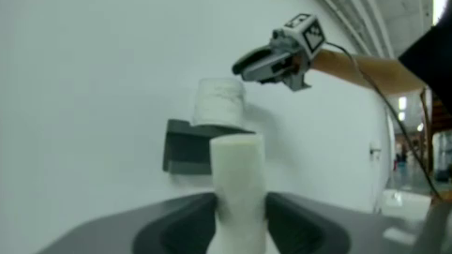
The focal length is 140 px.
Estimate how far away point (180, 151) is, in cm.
28.1
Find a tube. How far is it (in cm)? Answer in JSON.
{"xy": [239, 194], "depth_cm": 8.8}
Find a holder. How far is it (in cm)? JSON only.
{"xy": [186, 149], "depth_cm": 28.8}
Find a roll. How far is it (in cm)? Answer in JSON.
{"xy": [218, 101], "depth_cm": 24.3}
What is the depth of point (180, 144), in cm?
28.4
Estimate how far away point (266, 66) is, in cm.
24.5
